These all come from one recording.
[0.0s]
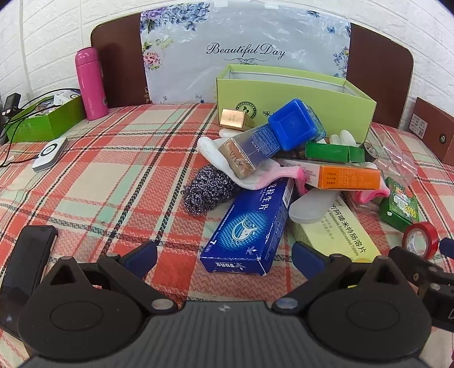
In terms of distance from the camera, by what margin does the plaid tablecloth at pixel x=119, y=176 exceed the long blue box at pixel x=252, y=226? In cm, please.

approximately 10.6 centimetres

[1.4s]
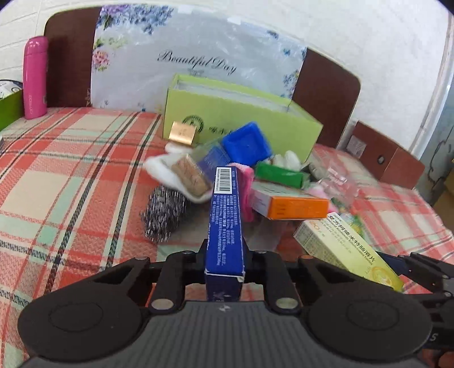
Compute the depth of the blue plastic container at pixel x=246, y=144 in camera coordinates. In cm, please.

approximately 26.5 centimetres

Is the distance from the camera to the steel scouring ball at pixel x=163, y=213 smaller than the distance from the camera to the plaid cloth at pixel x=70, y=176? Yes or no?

yes

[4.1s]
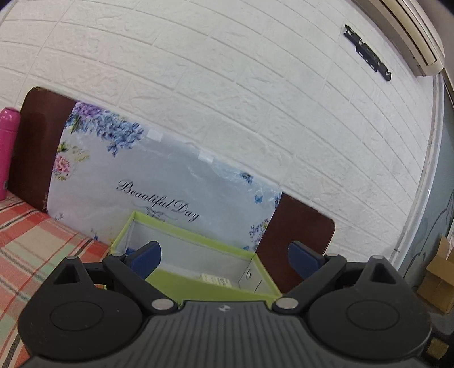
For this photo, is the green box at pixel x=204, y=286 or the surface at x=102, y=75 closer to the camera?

the green box at pixel x=204, y=286

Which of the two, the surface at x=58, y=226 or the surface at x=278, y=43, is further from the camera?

the surface at x=278, y=43

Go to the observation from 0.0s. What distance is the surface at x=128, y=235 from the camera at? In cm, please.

approximately 19.6 centimetres

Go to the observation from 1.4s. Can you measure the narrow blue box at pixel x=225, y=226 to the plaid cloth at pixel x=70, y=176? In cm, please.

approximately 22.8 centimetres

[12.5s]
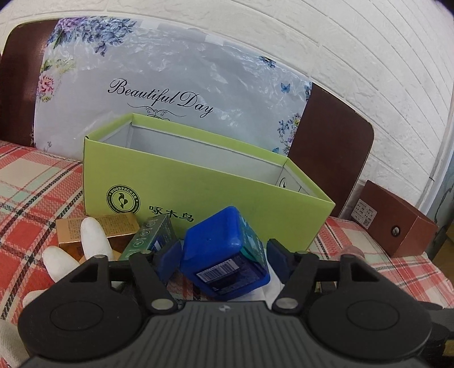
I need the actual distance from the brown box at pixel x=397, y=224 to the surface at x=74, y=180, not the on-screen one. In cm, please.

approximately 60.5 centimetres

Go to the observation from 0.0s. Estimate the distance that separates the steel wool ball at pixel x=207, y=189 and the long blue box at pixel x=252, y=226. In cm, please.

approximately 6.4 centimetres

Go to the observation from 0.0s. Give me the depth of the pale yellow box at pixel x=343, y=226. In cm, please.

approximately 17.8 centimetres

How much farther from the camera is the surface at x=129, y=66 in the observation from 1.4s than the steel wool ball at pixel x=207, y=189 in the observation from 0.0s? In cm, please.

16.7 centimetres

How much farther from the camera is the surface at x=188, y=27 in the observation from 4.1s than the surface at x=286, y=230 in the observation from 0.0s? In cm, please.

15.7 centimetres

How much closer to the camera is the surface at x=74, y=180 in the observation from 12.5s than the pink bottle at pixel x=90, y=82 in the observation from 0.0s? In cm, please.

16.0 centimetres

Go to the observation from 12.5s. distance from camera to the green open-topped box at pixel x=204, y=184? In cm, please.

approximately 19.5 centimetres

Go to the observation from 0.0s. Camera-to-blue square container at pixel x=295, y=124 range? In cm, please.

approximately 24.8 centimetres

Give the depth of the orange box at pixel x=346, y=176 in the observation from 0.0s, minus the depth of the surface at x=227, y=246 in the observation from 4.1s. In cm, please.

-28.9 centimetres

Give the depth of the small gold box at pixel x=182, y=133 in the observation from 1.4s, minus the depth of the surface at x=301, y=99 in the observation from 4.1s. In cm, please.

-19.4 centimetres

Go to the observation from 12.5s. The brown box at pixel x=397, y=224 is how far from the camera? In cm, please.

approximately 34.3 centimetres

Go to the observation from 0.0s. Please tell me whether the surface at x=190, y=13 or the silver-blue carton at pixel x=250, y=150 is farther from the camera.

the surface at x=190, y=13

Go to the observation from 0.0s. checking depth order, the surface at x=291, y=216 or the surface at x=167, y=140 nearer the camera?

the surface at x=291, y=216

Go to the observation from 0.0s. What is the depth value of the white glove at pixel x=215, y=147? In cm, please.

approximately 20.5 centimetres

